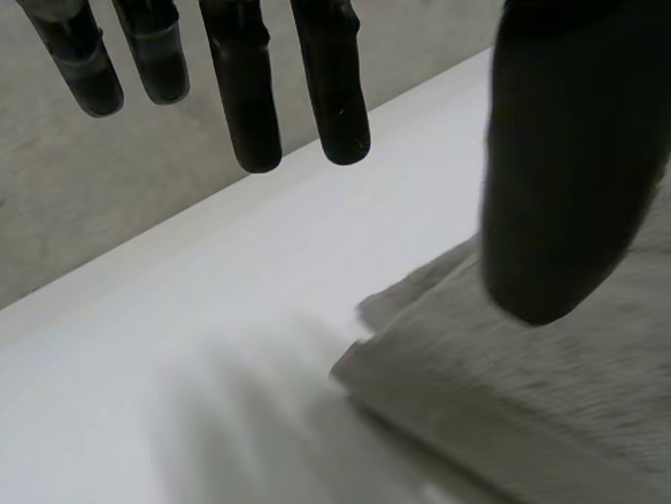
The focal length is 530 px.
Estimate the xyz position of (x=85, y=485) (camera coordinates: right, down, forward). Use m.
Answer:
(-0.110, 0.103, 0.227)

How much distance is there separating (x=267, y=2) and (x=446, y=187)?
409 millimetres

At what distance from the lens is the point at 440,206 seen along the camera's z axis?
36.0cm

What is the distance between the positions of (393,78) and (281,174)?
0.26 meters

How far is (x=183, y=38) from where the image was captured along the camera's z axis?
0.61 m

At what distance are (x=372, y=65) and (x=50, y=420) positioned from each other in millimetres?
612

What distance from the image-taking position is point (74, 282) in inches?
21.27

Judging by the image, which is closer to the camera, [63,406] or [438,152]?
[63,406]

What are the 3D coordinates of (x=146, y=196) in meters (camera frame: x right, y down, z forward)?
(-0.226, -0.066, 0.624)

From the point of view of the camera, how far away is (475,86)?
633 mm

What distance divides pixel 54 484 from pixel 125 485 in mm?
44

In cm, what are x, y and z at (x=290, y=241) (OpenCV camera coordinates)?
(-3.5, -0.8, 40.4)

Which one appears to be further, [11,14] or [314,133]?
[314,133]

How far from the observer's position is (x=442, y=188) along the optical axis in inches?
15.17

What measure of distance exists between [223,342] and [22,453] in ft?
0.38

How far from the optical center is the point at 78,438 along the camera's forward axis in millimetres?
264

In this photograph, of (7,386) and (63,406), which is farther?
(7,386)

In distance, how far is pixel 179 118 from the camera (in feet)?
2.05

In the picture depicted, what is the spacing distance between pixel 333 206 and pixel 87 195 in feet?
1.05

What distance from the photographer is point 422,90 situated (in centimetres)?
73.8

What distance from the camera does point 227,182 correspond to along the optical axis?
26.33 inches

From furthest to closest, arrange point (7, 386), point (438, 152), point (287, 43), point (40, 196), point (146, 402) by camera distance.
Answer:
point (287, 43) → point (40, 196) → point (438, 152) → point (7, 386) → point (146, 402)

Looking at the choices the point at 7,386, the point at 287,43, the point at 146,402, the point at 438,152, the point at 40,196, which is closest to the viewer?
the point at 146,402
